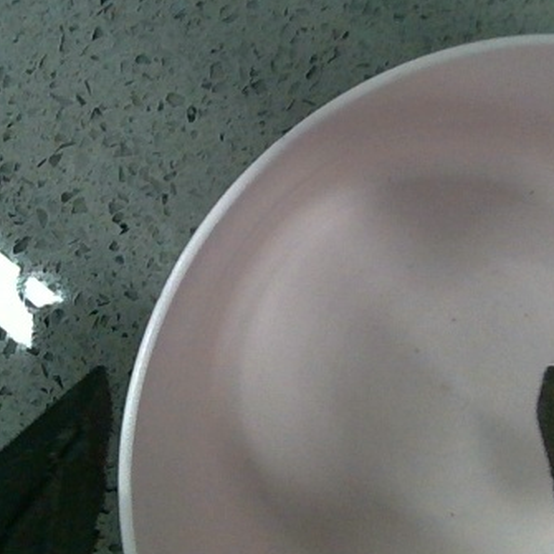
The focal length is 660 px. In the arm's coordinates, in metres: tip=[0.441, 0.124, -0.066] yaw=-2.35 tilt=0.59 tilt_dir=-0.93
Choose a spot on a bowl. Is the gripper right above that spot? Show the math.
Bowl: at (224, 215)
Going straight down, the gripper lands at: (282, 358)
Error right in the picture ~ -0.015 m
Error up in the picture ~ 0.023 m
Picture right, in the arm's axes = (cos(yaw), sin(yaw)) = (cos(-2.35), sin(-2.35)) = (-0.703, -0.711)
Picture up, in the arm's axes = (-sin(yaw), cos(yaw)) = (0.711, -0.703)
Move = error right * picture right + error up * picture up = -0.015 * (-0.703, -0.711) + 0.023 * (0.711, -0.703) = (0.027, -0.006) m
Target = tip + move = (0.441, 0.124) + (0.027, -0.006) = (0.468, 0.118) m
Length of the move = sqrt(0.027**2 + (-0.006)**2) = 0.028 m
Lined up (within 0.02 m)? 0.028 >= 0.02, so no
